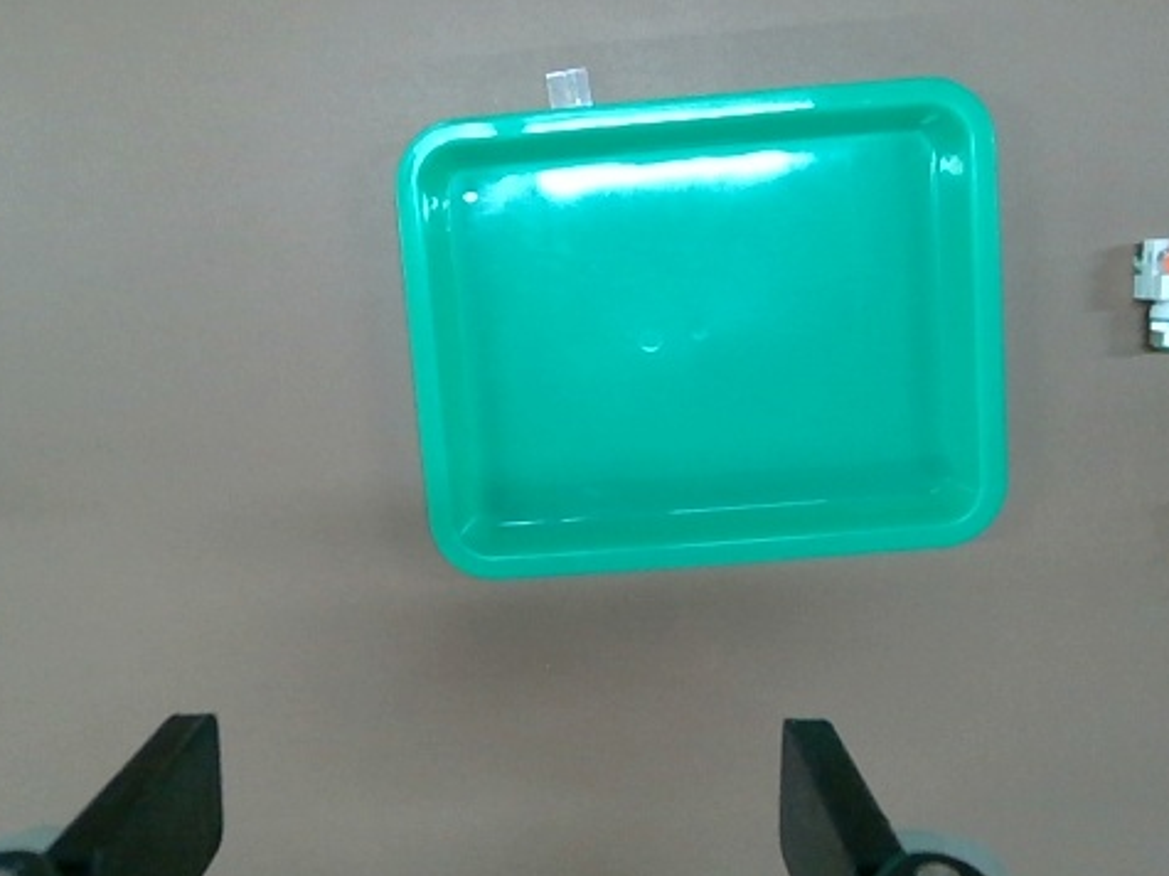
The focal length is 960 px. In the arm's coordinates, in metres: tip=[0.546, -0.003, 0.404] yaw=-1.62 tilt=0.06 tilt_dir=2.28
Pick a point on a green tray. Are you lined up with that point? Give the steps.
Green tray: pixel (707, 338)
Going straight down, the gripper lands at: (579, 392)
Gap right in the picture ≈ 0.077 m
Gap up in the picture ≈ 0.032 m
Picture right, in the arm's axes = (cos(yaw), sin(yaw)) = (cos(-1.62), sin(-1.62)) = (-0.049, -0.999)
Picture up, in the arm's axes = (-sin(yaw), cos(yaw)) = (0.999, -0.049)
Move = gap right × picture right + gap up × picture up = 0.077 × (-0.049, -0.999) + 0.032 × (0.999, -0.049) = (0.028, -0.078) m
Target = tip + move = (0.546, -0.003) + (0.028, -0.078) = (0.574, -0.081) m
Length of the move = √(0.028² + (-0.078)²) = 0.083 m
Lined up (within 0.02 m)? 0.083 ≥ 0.02, so no
